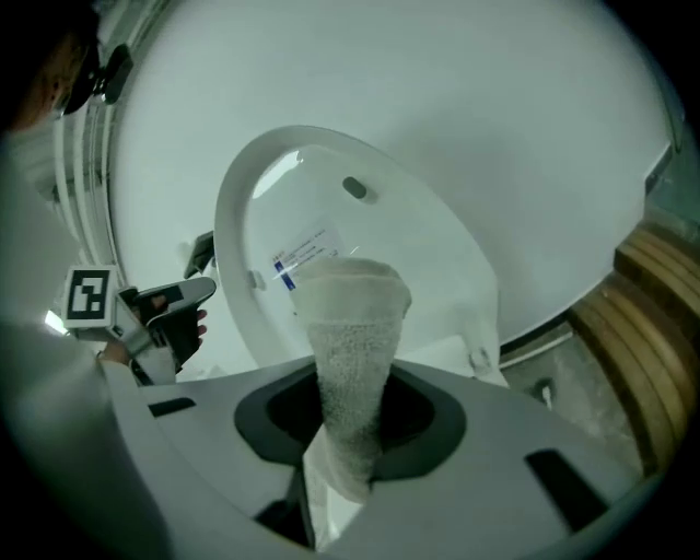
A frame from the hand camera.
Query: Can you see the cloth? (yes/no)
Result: Yes.
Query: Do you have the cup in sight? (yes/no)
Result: No.
